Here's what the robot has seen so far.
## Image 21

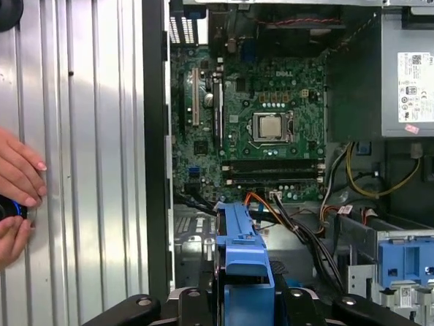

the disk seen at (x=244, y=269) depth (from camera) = 13cm.
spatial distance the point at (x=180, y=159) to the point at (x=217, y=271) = 33cm.
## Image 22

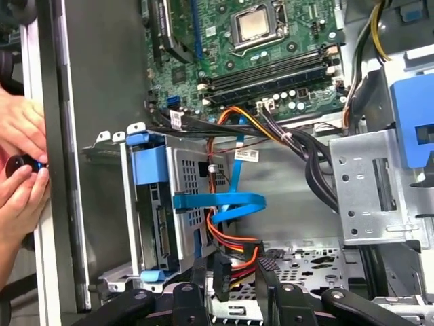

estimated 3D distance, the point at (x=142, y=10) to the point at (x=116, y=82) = 16cm.
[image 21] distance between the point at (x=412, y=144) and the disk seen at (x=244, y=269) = 38cm.
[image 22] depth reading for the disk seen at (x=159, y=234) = 21cm.
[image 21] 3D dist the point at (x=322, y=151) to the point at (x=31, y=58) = 49cm.
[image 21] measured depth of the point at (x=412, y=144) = 39cm.
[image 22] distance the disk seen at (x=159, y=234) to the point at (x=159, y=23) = 23cm.
